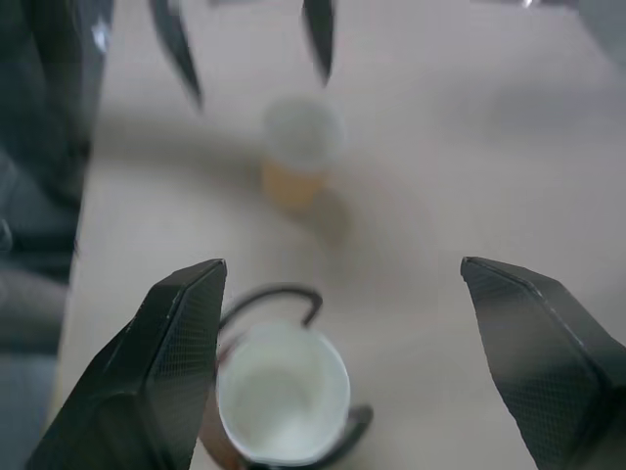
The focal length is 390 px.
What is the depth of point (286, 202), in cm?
37.0
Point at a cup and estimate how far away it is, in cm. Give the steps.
Location: (305, 132)
Edge pixels: (267, 153), (340, 154)
Size in the image = sqrt((340 - 267)**2 + (154 - 153)**2) = 73 px
Physical size ~ 6.1 cm
Distance from the camera = focal length * physical size / size in the image = 390 * 6.1 / 73 = 32.6 cm
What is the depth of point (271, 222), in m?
0.366
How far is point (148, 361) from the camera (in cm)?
6.0
